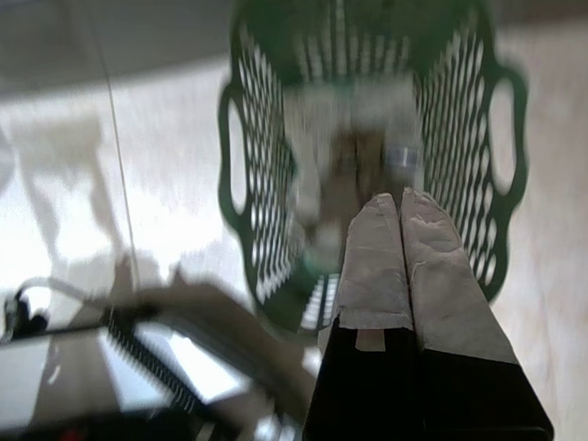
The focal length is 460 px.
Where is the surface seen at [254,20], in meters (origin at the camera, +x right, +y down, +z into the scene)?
(-0.041, -0.214, 0.501)

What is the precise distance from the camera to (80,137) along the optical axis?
805 millimetres

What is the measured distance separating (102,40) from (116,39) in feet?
0.057

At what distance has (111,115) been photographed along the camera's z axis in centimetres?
80.0

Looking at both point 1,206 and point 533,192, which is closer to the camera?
point 533,192

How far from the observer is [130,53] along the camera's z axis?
68.0cm

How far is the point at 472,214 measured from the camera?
0.516m

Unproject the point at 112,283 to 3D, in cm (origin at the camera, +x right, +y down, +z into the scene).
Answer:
(-29.1, 10.3, 79.3)

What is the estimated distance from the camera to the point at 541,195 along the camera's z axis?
2.357 feet

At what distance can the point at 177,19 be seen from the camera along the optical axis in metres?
0.612

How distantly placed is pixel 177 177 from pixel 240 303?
9.14 inches

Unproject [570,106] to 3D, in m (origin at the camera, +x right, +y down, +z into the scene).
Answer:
(0.464, -0.194, 0.715)

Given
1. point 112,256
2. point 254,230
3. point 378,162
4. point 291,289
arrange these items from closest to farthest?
point 254,230, point 291,289, point 378,162, point 112,256

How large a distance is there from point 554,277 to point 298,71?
529 millimetres

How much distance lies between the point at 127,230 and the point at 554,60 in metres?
0.765

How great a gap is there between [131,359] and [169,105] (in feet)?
1.391

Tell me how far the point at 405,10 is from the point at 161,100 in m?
0.437

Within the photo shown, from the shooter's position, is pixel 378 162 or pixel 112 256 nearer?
pixel 378 162

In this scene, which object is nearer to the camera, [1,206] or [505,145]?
[505,145]

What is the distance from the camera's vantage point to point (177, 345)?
567 millimetres

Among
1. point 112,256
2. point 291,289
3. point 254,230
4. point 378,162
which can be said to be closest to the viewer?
point 254,230

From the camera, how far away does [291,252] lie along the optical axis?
66.3 centimetres

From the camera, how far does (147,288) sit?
2.582 feet
